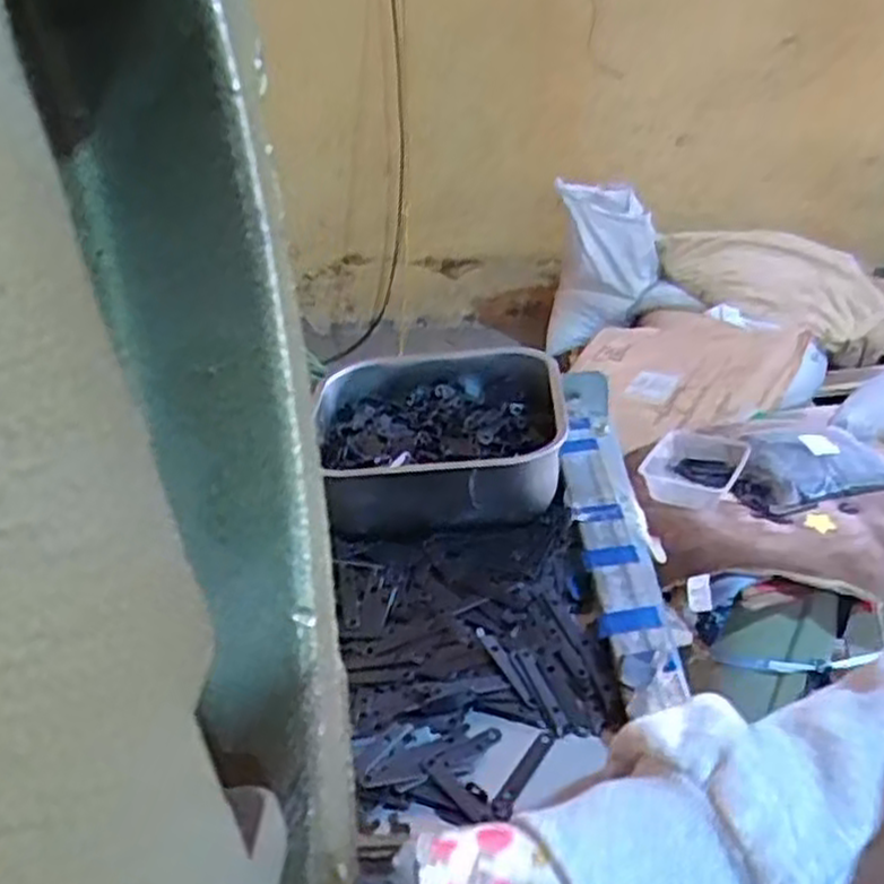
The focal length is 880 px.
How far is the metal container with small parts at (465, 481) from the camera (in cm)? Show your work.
Edge pixels: (316, 434), (567, 434)
Physical span ≈ 17.9 cm
Span in the image = 567 - 316 = 251 px
Depth = focal length · physical span / span in the image = 880 · 17.9 / 251 = 62.8 cm
